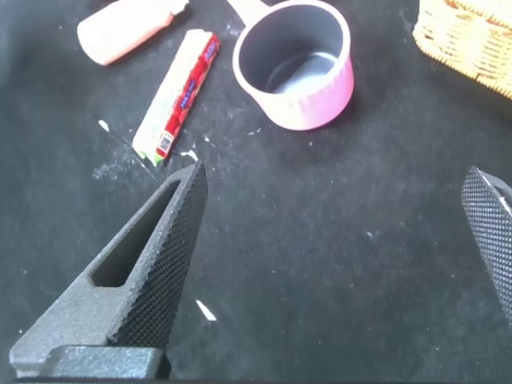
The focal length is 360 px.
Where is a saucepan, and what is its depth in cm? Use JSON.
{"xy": [292, 61], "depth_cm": 31.3}
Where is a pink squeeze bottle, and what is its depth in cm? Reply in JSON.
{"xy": [122, 25], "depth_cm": 35.4}
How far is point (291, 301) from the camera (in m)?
0.255
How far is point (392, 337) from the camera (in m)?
0.231
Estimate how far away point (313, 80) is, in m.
0.305
